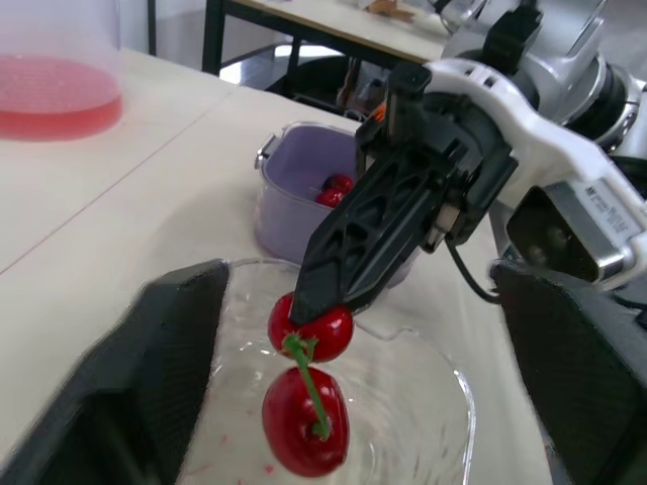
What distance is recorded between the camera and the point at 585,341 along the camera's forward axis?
6.6 centimetres

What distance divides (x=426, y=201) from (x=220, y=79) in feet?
1.906

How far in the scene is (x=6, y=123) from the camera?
14.35 inches

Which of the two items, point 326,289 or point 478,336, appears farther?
point 478,336

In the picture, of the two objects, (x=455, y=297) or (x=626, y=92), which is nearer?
(x=626, y=92)

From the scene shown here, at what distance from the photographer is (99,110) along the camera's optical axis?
414 mm

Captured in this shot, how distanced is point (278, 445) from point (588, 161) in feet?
0.451

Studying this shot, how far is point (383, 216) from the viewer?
5.12 inches

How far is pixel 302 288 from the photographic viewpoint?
122mm

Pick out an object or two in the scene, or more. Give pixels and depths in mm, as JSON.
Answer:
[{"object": "purple colander", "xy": [293, 203], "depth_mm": 295}]

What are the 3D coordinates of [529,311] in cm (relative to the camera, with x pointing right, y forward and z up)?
(4.3, 8.3, -1.5)

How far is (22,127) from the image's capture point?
369 mm

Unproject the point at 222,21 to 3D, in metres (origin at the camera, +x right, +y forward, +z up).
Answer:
(-0.295, 1.135, 0.637)

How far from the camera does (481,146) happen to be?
145 mm

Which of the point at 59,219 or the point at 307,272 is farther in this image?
the point at 59,219

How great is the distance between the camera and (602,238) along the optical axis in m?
0.130

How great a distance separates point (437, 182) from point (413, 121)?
0.022 metres

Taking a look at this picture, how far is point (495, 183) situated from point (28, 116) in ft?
1.369
